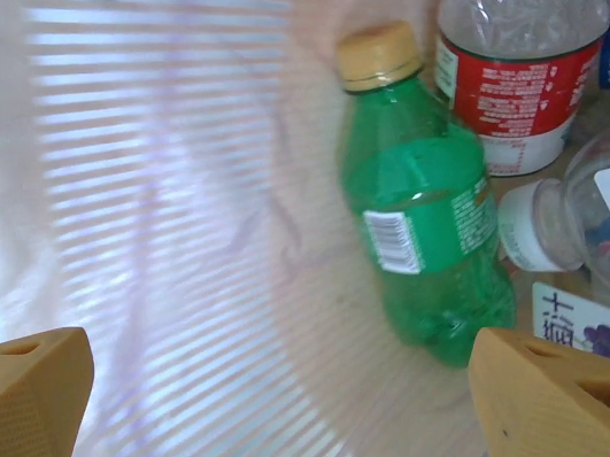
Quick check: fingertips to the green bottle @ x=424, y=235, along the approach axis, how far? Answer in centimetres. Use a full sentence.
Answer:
In the gripper's forward direction, the gap from the tips to the green bottle @ x=424, y=235 measures 8 centimetres.
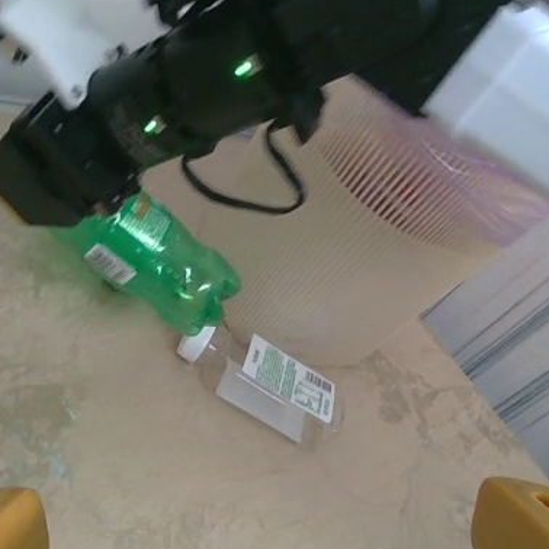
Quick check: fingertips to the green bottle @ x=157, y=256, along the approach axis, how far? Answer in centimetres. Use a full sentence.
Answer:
In the gripper's forward direction, the gap from the tips to the green bottle @ x=157, y=256 measures 27 centimetres.
